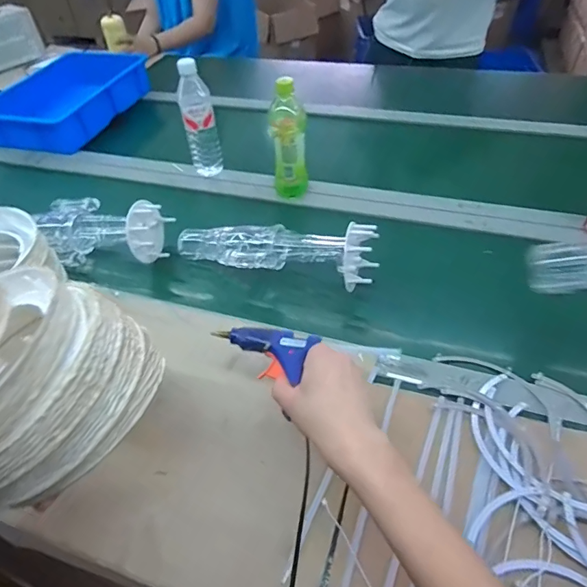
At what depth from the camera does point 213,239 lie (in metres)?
0.720

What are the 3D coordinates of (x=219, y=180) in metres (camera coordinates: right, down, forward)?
(-0.162, -0.247, 0.949)

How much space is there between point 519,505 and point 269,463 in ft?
0.872

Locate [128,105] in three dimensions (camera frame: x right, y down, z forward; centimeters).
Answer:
(-47.0, -53.6, 123.1)

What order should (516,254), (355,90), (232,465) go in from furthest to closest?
(355,90) → (516,254) → (232,465)

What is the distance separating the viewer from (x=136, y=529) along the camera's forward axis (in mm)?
489

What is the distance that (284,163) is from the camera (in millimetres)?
808

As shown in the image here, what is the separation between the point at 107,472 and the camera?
519 mm

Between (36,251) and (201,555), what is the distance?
45.7cm

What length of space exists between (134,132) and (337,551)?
126.6cm

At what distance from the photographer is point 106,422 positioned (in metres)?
0.389

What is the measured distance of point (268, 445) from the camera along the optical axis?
0.524 metres

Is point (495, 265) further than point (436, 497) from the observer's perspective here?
Yes

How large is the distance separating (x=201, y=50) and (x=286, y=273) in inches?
51.31

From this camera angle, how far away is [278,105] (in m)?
0.748

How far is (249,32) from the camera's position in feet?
5.710

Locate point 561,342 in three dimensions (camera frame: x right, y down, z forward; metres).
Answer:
(0.463, 0.084, 0.755)

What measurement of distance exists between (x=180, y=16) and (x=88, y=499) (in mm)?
1777

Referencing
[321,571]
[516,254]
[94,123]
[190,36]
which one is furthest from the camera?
[190,36]

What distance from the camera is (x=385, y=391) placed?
55.7 centimetres

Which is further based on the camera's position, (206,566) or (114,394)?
(206,566)

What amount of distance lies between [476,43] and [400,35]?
0.229 meters

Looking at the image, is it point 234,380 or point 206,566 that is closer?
point 206,566
